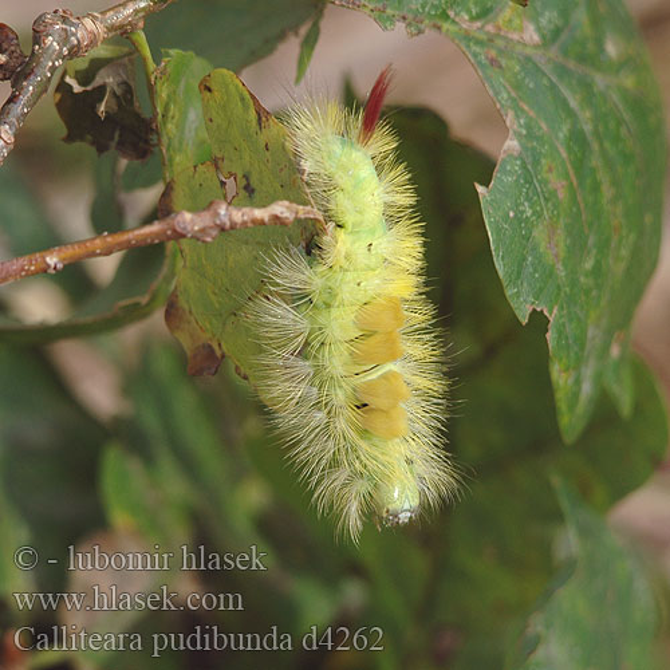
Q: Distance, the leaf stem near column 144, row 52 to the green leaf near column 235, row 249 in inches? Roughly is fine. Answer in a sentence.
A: distance from the leaf stem near column 144, row 52 to the green leaf near column 235, row 249 is roughly 1 in
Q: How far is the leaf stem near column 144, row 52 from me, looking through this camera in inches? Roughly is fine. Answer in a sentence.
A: In camera coordinates, the leaf stem near column 144, row 52 has a depth of 6 in.
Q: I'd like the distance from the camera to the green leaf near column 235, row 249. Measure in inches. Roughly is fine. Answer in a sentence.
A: The green leaf near column 235, row 249 appears at a camera distance of 6 in.
